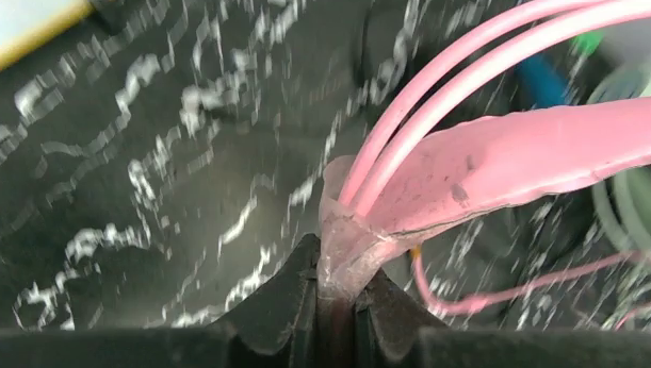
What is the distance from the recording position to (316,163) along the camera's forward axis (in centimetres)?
45.4

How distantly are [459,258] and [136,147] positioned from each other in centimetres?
34.5

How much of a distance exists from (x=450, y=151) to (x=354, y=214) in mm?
27

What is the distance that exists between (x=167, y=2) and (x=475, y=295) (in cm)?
43.0

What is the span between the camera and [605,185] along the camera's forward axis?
1.649 ft

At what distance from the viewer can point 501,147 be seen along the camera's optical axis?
10.2 centimetres

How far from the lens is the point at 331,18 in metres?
0.468

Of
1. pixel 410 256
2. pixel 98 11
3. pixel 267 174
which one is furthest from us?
pixel 410 256

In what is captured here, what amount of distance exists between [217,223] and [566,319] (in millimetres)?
431

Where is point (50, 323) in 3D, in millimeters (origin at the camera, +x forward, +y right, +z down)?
(378, -223, 114)

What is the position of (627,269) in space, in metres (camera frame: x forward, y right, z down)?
(0.579, 0.394, 0.112)

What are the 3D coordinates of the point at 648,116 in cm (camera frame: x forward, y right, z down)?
(10.2, 7.4, -1.6)

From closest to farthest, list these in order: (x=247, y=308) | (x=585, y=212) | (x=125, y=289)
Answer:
(x=247, y=308), (x=125, y=289), (x=585, y=212)

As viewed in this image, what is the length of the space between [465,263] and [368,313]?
1.469ft

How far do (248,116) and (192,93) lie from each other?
0.054m

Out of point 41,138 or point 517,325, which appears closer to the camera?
point 41,138

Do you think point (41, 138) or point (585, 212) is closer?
point (41, 138)

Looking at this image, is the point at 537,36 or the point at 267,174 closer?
the point at 537,36

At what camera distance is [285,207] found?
44.3 centimetres

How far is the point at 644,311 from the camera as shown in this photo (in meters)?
0.585

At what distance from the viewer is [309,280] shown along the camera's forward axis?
0.104 m

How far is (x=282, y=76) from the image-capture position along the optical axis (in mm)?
448

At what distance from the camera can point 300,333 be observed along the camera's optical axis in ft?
0.244
